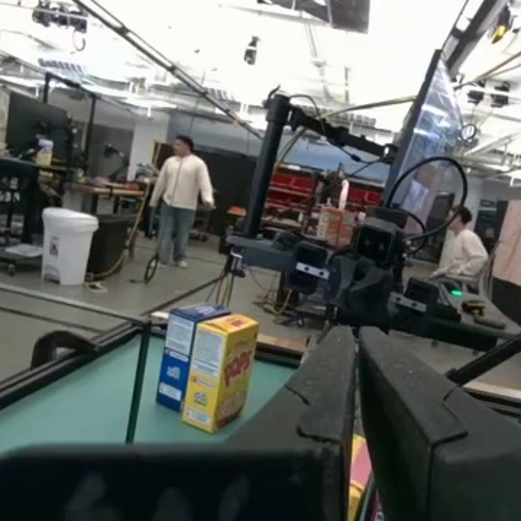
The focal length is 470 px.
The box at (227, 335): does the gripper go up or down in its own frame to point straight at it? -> down
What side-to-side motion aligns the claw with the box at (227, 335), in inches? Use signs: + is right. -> -4.2
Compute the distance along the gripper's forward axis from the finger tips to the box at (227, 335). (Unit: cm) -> 36.7
